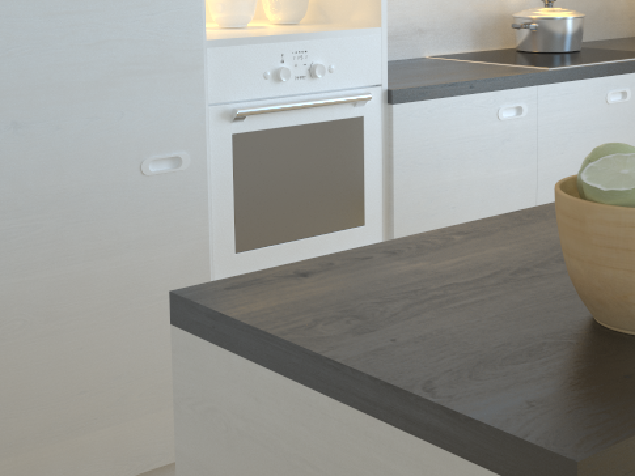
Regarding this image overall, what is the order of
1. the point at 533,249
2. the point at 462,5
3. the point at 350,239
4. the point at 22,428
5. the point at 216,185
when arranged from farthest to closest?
1. the point at 462,5
2. the point at 350,239
3. the point at 216,185
4. the point at 22,428
5. the point at 533,249

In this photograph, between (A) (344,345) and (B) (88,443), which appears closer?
(A) (344,345)

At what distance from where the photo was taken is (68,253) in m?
2.62

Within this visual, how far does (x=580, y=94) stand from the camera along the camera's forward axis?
3.63 m

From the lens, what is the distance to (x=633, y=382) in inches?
41.7

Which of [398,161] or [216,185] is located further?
[398,161]

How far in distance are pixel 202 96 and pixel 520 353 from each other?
175 centimetres

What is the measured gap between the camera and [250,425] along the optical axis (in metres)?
1.27

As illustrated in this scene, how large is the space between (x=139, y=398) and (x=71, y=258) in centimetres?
40

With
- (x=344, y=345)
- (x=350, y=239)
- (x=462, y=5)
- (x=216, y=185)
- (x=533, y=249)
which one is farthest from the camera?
(x=462, y=5)

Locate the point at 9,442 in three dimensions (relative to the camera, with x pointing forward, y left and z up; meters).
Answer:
(2.63, 0.67, -0.44)

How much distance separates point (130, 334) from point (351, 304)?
1.54 metres

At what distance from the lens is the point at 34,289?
8.49 feet

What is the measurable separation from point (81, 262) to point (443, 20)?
1.86 m

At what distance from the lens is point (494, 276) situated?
4.57 feet

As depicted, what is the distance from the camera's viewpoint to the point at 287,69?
9.53 ft

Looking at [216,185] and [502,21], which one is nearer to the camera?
[216,185]

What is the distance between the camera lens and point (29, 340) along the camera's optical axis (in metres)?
2.60

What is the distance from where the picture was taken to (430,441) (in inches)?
41.0

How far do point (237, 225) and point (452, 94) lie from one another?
780 mm

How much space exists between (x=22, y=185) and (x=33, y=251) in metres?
0.15

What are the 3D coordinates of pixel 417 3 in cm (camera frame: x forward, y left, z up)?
(392, -34, 81)

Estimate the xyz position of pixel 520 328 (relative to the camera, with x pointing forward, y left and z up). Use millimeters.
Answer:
(1208, -210, -93)
